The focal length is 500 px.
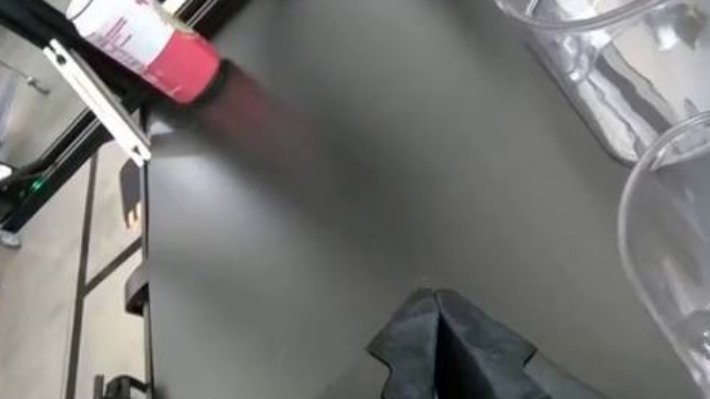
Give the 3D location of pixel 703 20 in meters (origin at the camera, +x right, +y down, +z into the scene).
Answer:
(0.161, -0.083, 0.221)

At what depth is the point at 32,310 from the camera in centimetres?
253.2

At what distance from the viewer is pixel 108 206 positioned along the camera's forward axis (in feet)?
8.211

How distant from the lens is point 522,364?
6.8cm

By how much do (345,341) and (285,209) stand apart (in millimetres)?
114

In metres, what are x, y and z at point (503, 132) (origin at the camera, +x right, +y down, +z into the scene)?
(0.080, -0.036, 0.264)

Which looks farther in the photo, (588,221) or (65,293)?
(65,293)

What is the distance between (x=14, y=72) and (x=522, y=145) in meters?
4.644

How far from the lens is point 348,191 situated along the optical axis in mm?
317

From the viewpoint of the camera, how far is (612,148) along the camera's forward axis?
0.727 ft

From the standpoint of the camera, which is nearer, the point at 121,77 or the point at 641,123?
the point at 641,123

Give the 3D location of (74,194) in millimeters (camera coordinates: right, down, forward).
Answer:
(-1572, -27, 2886)

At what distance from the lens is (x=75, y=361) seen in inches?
79.98

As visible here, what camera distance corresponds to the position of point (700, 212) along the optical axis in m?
0.188

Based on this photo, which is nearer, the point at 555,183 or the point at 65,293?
the point at 555,183

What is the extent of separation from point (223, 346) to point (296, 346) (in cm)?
6.6

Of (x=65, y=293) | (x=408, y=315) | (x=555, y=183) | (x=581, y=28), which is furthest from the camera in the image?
(x=65, y=293)

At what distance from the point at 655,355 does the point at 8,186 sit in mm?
726

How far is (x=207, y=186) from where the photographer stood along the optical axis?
1.387 feet

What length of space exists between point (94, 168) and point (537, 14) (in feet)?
9.961

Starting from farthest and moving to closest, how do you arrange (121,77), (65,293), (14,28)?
1. (65,293)
2. (121,77)
3. (14,28)

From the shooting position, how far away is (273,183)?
36.9 centimetres

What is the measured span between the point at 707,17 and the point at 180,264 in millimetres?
373
